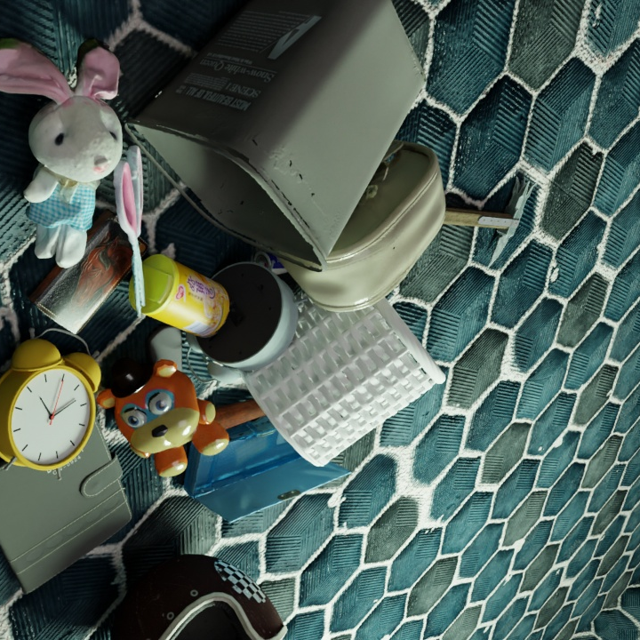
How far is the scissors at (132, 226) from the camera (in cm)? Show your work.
Edges: (136, 145), (137, 316)
Actual size across the line of sight: about 17.2 cm
Apparent size = sqrt((137 - 136)^2 + (316 - 145)^2) = 171 px
Focal length: about 820 px
Depth = focal length * actual size / apparent size = 820 * 17.2 / 171 = 82.5 cm
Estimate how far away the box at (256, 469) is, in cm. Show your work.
Edges: (184, 487), (348, 471)
Actual size across the line of sight: about 22.8 cm
Apparent size = sqrt((348 - 184)^2 + (487 - 471)^2) = 165 px
Depth = focal length * actual size / apparent size = 820 * 22.8 / 165 = 113.3 cm
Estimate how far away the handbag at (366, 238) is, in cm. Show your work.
Edges: (437, 159), (305, 294)
Actual size across the line of sight: about 21.4 cm
Apparent size = sqrt((437 - 305)^2 + (294 - 159)^2) = 189 px
Depth = focal length * actual size / apparent size = 820 * 21.4 / 189 = 92.8 cm
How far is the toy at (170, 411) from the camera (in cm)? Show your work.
Edges: (115, 366), (187, 463)
Actual size across the line of sight: about 14.2 cm
Apparent size = sqrt((187 - 115)^2 + (463 - 366)^2) = 121 px
Depth = focal length * actual size / apparent size = 820 * 14.2 / 121 = 96.2 cm
